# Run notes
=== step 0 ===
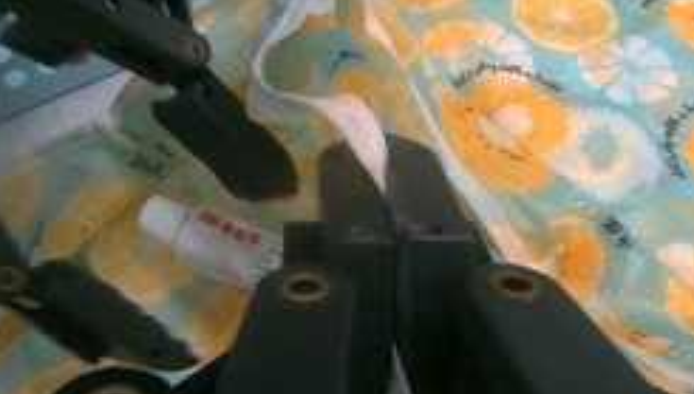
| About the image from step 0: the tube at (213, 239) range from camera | 19.4 centimeters |
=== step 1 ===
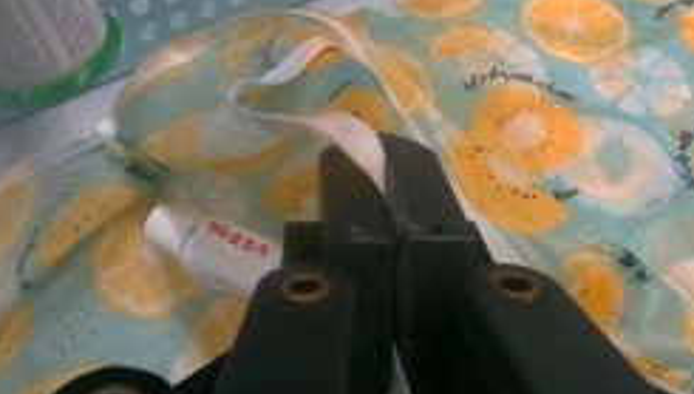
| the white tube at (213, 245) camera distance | 18.9 centimeters |
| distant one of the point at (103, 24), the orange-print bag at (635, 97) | the orange-print bag at (635, 97) |
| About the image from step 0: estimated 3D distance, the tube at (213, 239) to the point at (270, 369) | 14.0 centimeters |
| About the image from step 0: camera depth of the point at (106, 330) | 13.3 centimeters |
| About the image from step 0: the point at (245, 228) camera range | 19.6 centimeters |
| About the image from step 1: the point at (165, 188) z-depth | 23.4 centimeters |
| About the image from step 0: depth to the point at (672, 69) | 28.2 centimeters |
